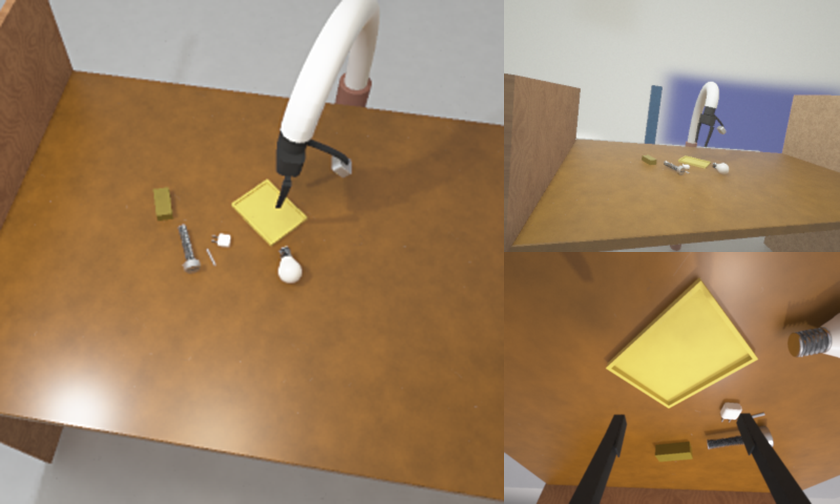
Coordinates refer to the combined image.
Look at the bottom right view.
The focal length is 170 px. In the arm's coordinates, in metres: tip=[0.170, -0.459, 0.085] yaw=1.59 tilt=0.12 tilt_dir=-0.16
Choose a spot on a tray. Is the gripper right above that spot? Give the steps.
Tray: pixel (684, 349)
Going straight down, the gripper lands at: (679, 348)
Offset right in the image ≈ 0.006 m
Offset up in the image ≈ -0.002 m
Image right, in the arm's axes = (cos(yaw), sin(yaw)) = (cos(1.59), sin(1.59)) = (-0.019, 1.000)
Image up, in the arm's axes = (-sin(yaw), cos(yaw)) = (-1.000, -0.019)
Move = offset right × image right + offset up × image up = 0.006 × (-0.019, 1.000) + (-0.002) × (-1.000, -0.019) = (0.002, 0.006) m
Target = tip + move = (0.170, -0.459) + (0.002, 0.006) = (0.172, -0.453) m
Length of the move = √(0.002² + 0.006²) = 0.006 m
Lined up (within 0.02 m)? 0.006 < 0.02, so yes
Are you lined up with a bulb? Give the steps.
Bulb: pixel (817, 340)
Going straight down, the gripper lands at: (679, 348)
Offset right in the image ≈ 0.128 m
Offset up in the image ≈ 0.031 m
Image right, in the arm's axes = (cos(yaw), sin(yaw)) = (cos(1.59), sin(1.59)) = (-0.019, 1.000)
Image up, in the arm's axes = (-sin(yaw), cos(yaw)) = (-1.000, -0.019)
Move = offset right × image right + offset up × image up = 0.128 × (-0.019, 1.000) + 0.031 × (-1.000, -0.019) = (-0.033, 0.127) m
Target = tip + move = (0.170, -0.459) + (-0.033, 0.127) = (0.137, -0.332) m
Length of the move = √((-0.033)² + 0.127²) = 0.131 m
Lined up (within 0.02 m)? 0.131 ≥ 0.02, so no
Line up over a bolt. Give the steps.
Bolt: pixel (737, 439)
Going straight down, the gripper lands at: (679, 348)
Offset right in the image ≈ 0.116 m
Offset up in the image ≈ -0.196 m
Image right, in the arm's axes = (cos(yaw), sin(yaw)) = (cos(1.59), sin(1.59)) = (-0.019, 1.000)
Image up, in the arm's axes = (-sin(yaw), cos(yaw)) = (-1.000, -0.019)
Move = offset right × image right + offset up × image up = 0.116 × (-0.019, 1.000) + (-0.196) × (-1.000, -0.019) = (0.194, 0.120) m
Target = tip + move = (0.170, -0.459) + (0.194, 0.120) = (0.364, -0.339) m
Length of the move = √(0.194² + 0.120²) = 0.228 m
Lined up already (within 0.02 m)? 0.228 ≥ 0.02, so no
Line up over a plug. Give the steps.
Plug: pixel (730, 411)
Going straight down, the gripper lands at: (679, 348)
Offset right in the image ≈ 0.084 m
Offset up in the image ≈ -0.109 m
Image right, in the arm's axes = (cos(yaw), sin(yaw)) = (cos(1.59), sin(1.59)) = (-0.019, 1.000)
Image up, in the arm's axes = (-sin(yaw), cos(yaw)) = (-1.000, -0.019)
Move = offset right × image right + offset up × image up = 0.084 × (-0.019, 1.000) + (-0.109) × (-1.000, -0.019) = (0.107, 0.086) m
Target = tip + move = (0.170, -0.459) + (0.107, 0.086) = (0.277, -0.373) m
Length of the move = √(0.107² + 0.086²) = 0.137 m
Lined up already (within 0.02 m)? 0.137 ≥ 0.02, so no
